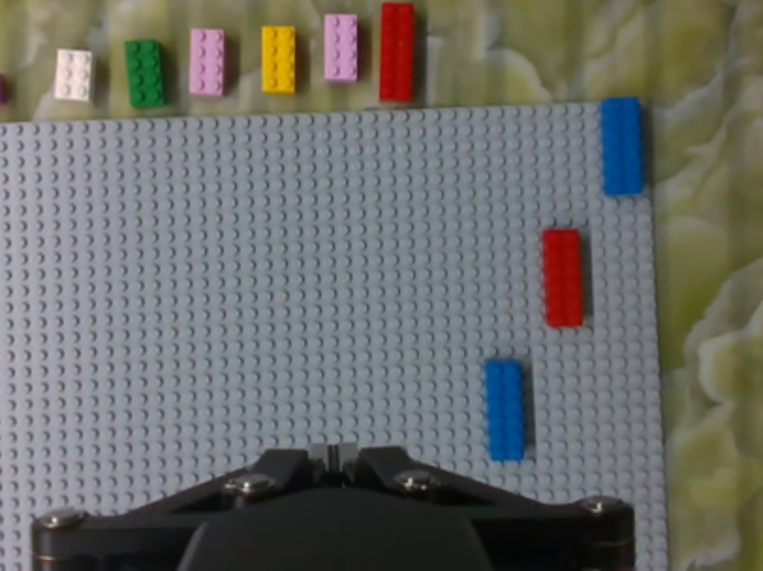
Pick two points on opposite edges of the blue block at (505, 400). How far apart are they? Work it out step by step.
Physical span ≈ 4.9 cm
Edge pixels: (503, 358), (509, 462)
Apparent span = √((509 - 503)² + (462 - 358)²) = 104 px
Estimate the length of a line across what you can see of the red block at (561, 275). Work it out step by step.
Physical span ≈ 4.6 cm
Edge pixels: (560, 229), (564, 325)
Apparent span = √((564 - 560)² + (325 - 229)²) = 96 px
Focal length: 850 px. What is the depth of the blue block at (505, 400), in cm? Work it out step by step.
Depth = focal length · physical span / apparent span = 850 · 4.9 / 104 = 40.0 cm
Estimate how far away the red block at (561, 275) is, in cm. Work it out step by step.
Depth = focal length · physical span / apparent span = 850 · 4.6 / 96 = 40.7 cm
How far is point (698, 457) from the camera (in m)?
0.423
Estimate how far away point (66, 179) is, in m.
0.415
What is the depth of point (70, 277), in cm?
41.4
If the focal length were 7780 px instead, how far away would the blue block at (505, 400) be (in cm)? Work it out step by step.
Depth = focal length · physical span / apparent span = 7780 · 4.9 / 104 = 366.6 cm
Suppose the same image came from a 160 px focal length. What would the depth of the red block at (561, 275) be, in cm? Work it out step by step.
Depth = focal length · physical span / apparent span = 160 · 4.6 / 96 = 7.7 cm
